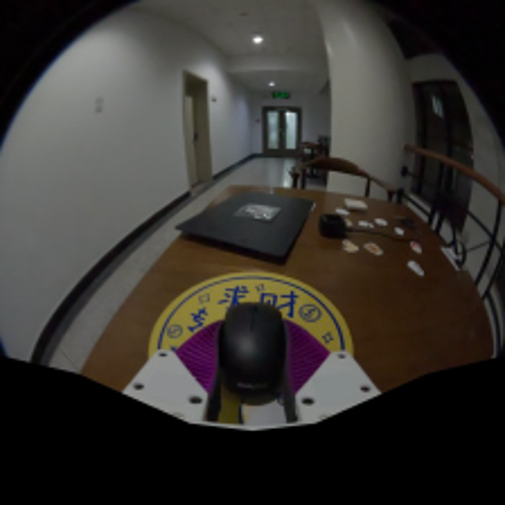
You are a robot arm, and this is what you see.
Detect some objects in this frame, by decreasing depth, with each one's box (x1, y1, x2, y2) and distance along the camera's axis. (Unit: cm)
- wooden chair: [291, 158, 399, 201]; 92.5 cm
- black laptop: [176, 192, 313, 262]; 38.7 cm
- black electronic device: [320, 214, 347, 239]; 36.2 cm
- small white sticker: [343, 239, 358, 252]; 34.4 cm
- small white sticker: [365, 243, 383, 255]; 33.6 cm
- small white sticker: [408, 262, 424, 277]; 28.2 cm
- yellow round mouse pad: [149, 271, 354, 356]; 23.4 cm

